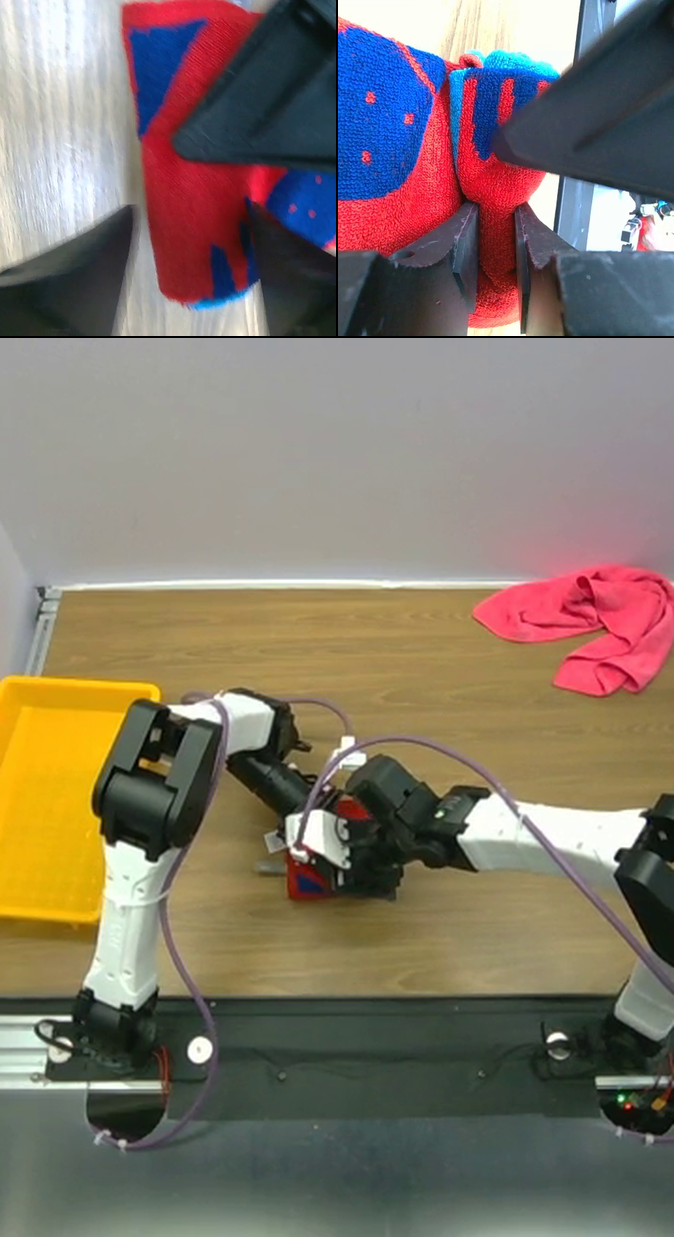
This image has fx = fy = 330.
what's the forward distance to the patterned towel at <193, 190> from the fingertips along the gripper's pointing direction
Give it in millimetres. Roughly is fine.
7
